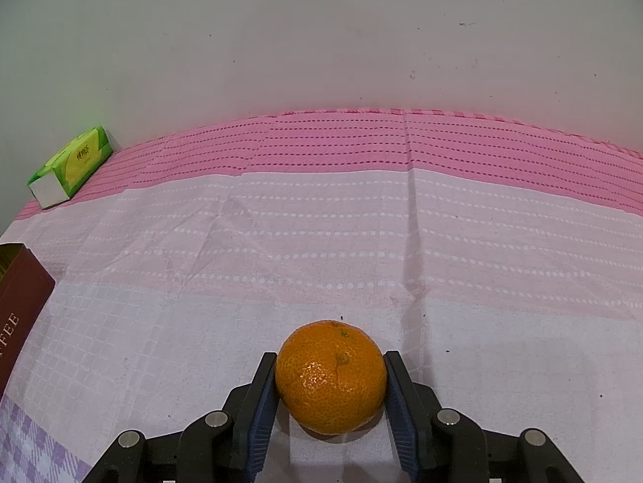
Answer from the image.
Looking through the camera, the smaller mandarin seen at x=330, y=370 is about 9.3 cm away.
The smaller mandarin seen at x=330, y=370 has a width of 3.7 cm.
